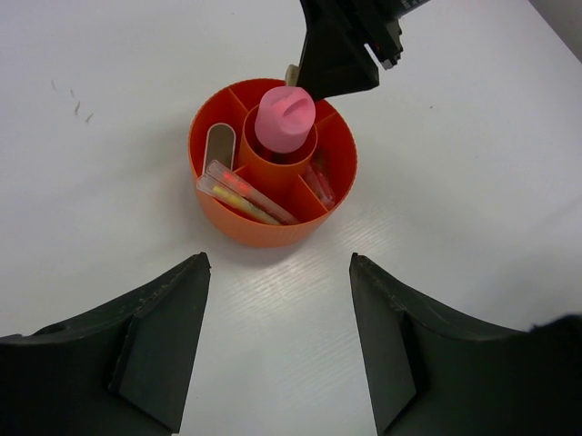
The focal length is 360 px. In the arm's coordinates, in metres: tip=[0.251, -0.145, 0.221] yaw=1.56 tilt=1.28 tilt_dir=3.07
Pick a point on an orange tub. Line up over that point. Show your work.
Orange tub: at (231, 106)
Going straight down, the gripper lands at: (243, 324)
Offset right in the image ≈ -0.026 m
Offset up in the image ≈ 0.192 m
Image right, in the arm's axes = (cos(yaw), sin(yaw)) = (cos(1.56), sin(1.56)) = (0.011, 1.000)
Image up, in the arm's axes = (-sin(yaw), cos(yaw)) = (-1.000, 0.011)
Move = offset right × image right + offset up × image up = -0.026 × (0.011, 1.000) + 0.192 × (-1.000, 0.011) = (-0.192, -0.024) m
Goal = tip + move = (0.251, -0.145) + (-0.192, -0.024) = (0.059, -0.169) m
Length of the move = √((-0.192)² + (-0.024)²) = 0.193 m
Lined up to begin with (within 0.02 m)? 0.193 ≥ 0.02, so no
